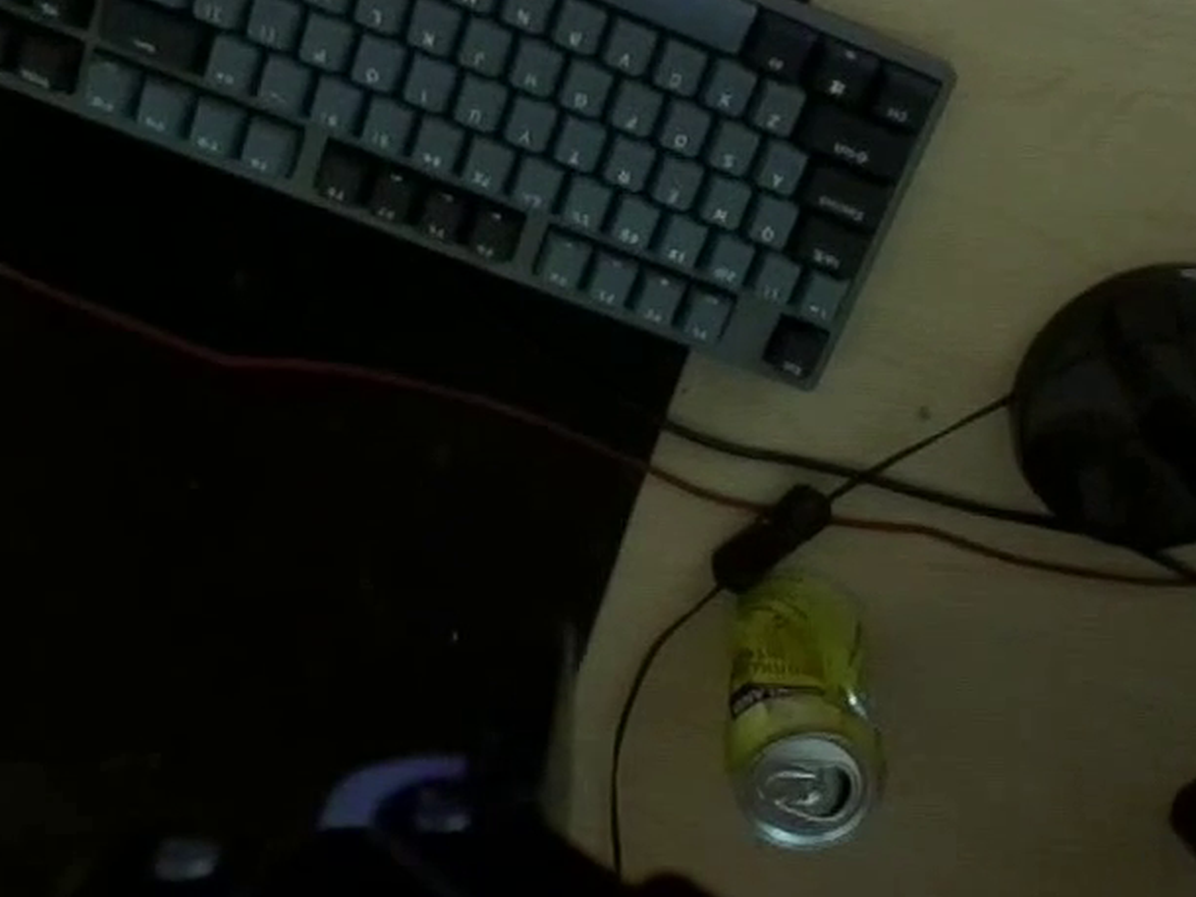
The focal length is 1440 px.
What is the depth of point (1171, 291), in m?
0.558
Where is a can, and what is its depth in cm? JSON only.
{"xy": [806, 737], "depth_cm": 53.0}
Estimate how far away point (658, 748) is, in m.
0.687
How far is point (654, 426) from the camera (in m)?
0.609
